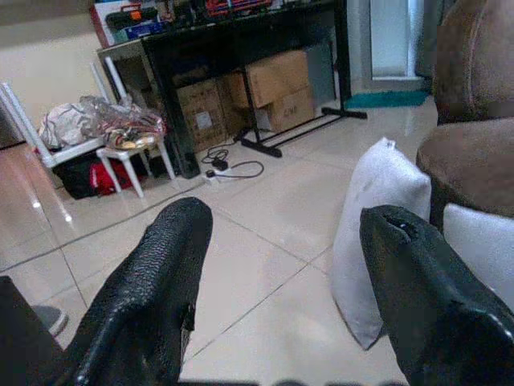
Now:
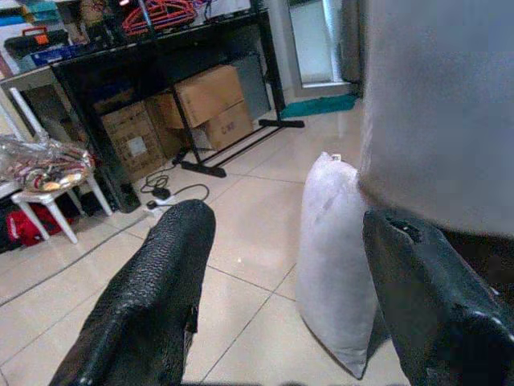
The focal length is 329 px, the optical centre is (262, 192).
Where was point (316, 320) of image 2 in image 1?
[340, 292]
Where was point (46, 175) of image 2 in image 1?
[125, 135]
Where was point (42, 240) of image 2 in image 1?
[115, 191]
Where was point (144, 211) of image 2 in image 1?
[202, 178]
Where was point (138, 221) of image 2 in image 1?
[196, 186]
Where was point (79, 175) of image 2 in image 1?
[152, 139]
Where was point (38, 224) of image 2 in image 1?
[113, 178]
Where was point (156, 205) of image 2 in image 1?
[214, 174]
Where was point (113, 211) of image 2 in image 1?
[176, 176]
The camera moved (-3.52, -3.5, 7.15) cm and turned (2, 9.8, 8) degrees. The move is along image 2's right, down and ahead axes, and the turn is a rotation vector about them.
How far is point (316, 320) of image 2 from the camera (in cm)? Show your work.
In image 1: (340, 292)
Lens distortion: small
Without the rotation = (340, 292) rotated by (-2, -9.8, -8) degrees = (297, 294)
Disparity in y = 294 - 320 = -26 px
Pixels from centre = 294 - 192 = 102 px
Depth = (focal length × move down - pixels from centre × move ahead) / disparity = (329 × (-3.5) - 102 × 7.15) / (-26) = (-1151.5 - 729.3) / (-26) = -1880.8 / (-26) = 72.3 cm
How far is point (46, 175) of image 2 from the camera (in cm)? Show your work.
In image 1: (125, 135)
Lens distortion: small
Without the rotation = (125, 135) rotated by (-2, -9.8, -8) degrees = (47, 167)
Disparity in y = 167 - 175 = -8 px, too small to triangulate
Depth ≈ 127.8 cm
